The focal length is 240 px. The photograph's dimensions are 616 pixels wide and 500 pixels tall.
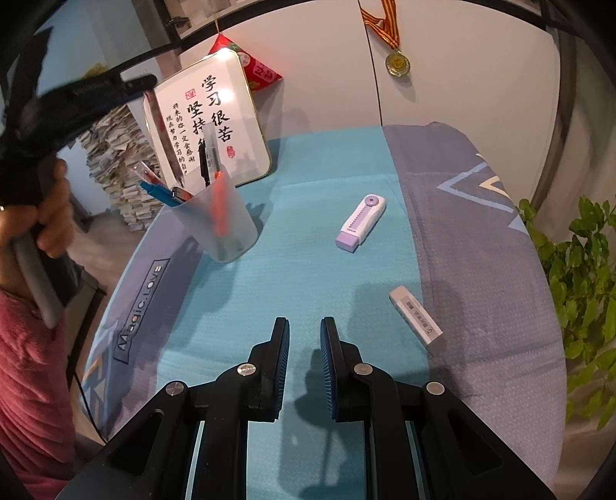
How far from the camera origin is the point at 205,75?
0.880ft

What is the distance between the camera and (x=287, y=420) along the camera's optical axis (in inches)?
5.90

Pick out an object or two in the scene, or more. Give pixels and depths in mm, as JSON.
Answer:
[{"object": "teal mat", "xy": [308, 277], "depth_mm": 226}, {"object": "translucent pen cup", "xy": [218, 223], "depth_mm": 224}, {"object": "purple eraser", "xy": [361, 223], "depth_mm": 231}]

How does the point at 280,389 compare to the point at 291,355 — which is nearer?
the point at 280,389

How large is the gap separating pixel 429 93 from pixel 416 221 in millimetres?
441

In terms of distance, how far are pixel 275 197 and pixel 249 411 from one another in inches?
11.30

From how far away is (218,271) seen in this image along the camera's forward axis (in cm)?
26.2

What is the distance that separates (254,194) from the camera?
0.34m

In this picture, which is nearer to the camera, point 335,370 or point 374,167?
point 335,370

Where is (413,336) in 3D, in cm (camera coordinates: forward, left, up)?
(16.7, -8.4, -5.8)

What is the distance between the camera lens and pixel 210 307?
23.3 cm

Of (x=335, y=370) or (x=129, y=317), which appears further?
(x=129, y=317)

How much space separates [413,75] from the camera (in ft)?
1.25

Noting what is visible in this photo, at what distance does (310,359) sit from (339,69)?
597mm

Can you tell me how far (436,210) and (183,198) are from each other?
0.26 m

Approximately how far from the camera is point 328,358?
0.288 feet

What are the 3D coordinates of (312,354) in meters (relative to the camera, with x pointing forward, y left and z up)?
(0.179, -0.005, -0.073)

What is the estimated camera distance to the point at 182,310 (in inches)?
9.44
